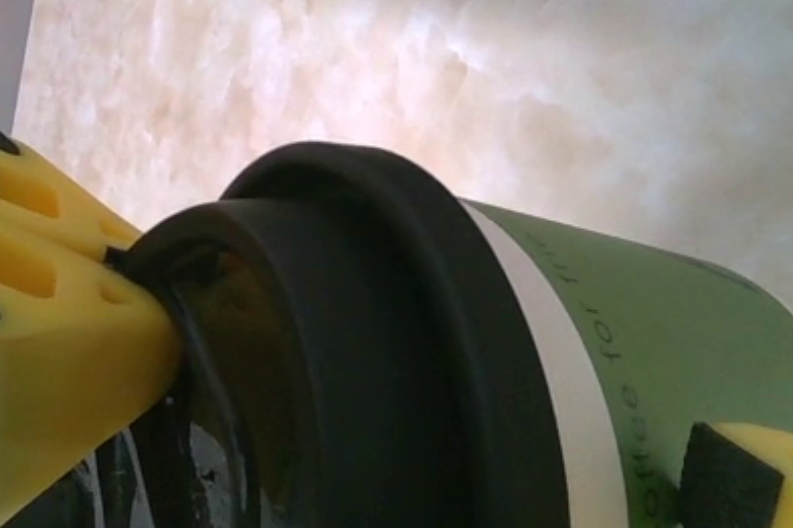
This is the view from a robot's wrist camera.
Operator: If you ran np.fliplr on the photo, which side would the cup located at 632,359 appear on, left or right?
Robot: Left
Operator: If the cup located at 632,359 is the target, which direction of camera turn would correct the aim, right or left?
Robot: Right
